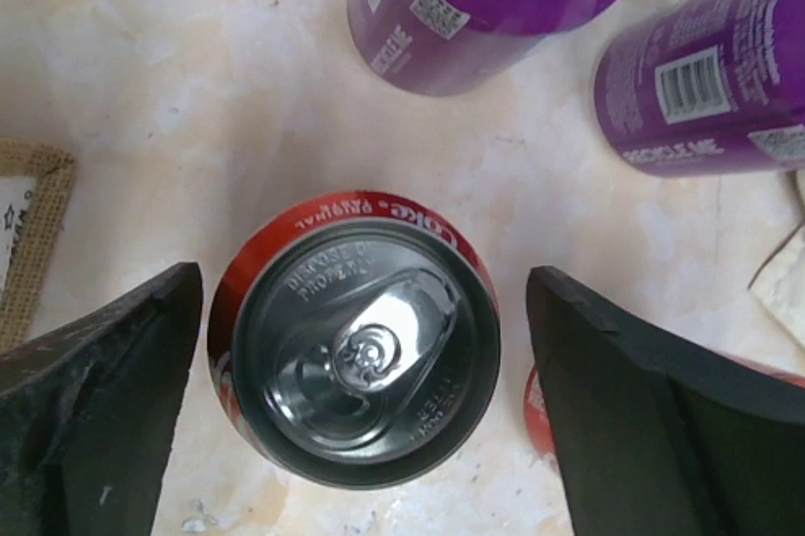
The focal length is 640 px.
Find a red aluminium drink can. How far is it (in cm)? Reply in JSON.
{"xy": [352, 341], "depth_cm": 12.6}
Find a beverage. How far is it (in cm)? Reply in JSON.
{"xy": [771, 72], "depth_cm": 16.3}
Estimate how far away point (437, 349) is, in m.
0.129
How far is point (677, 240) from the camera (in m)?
0.265
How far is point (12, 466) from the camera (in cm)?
7.4
